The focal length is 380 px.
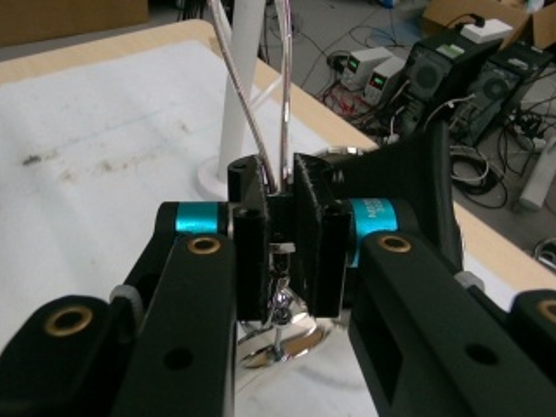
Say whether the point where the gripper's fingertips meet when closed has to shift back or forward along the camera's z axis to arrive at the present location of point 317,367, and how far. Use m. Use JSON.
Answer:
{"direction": "forward", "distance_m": 0.148}

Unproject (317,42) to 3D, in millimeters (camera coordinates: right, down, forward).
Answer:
(208, -902, 2070)

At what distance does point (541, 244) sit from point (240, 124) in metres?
1.188

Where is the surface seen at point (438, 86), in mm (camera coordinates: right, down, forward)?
(572, -440, 1400)

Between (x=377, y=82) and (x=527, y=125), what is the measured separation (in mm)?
672

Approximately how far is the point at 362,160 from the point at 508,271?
23.7cm

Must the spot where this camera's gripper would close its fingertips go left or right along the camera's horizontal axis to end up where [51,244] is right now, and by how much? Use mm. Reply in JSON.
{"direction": "left", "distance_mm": 186}

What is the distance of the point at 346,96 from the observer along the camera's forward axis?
172.6 cm

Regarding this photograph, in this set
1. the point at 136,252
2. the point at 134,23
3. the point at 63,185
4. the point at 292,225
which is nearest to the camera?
the point at 292,225

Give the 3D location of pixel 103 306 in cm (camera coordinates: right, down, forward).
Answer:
(-2.8, 1.6, 5.9)

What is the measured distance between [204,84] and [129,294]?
45.7 centimetres

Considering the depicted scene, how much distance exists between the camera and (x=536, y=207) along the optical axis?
1.368 metres

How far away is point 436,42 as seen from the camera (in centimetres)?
140.7

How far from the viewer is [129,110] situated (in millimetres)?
423

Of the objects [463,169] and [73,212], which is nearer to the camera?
[73,212]

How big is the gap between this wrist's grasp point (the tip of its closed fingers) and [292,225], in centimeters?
0.6

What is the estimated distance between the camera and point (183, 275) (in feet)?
0.216

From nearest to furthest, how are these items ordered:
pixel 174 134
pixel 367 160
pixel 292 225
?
1. pixel 292 225
2. pixel 367 160
3. pixel 174 134

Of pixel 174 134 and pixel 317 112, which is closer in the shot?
pixel 174 134

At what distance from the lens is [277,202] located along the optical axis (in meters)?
0.118

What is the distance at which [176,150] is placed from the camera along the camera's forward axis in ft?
1.292

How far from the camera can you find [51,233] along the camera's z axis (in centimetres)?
30.2

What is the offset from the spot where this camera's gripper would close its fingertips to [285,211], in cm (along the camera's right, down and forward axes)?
(0.3, -0.6, 0.5)

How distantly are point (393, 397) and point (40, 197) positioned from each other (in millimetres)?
351

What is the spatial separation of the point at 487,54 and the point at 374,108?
437 mm

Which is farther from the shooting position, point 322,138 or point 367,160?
point 322,138

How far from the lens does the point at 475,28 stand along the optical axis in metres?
1.456
